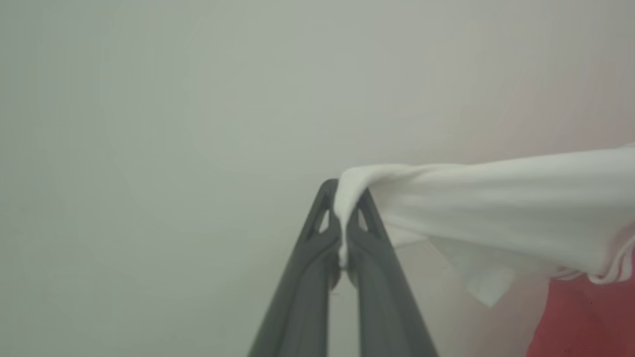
How far is the pale wall near (126, 68) from me, looking through this camera?
=> About 11.4 inches
Find the depth of the spot at (9, 175).
=> About 13.2 inches
Which is closer: the spot at (630, 3), the spot at (172, 349)?
=> The spot at (630, 3)
What's the camera's distance to the spot at (218, 113)?
=> About 11.6 inches
Where along the depth axis is the spot at (105, 293), counting from the camera?
=> About 14.8 inches
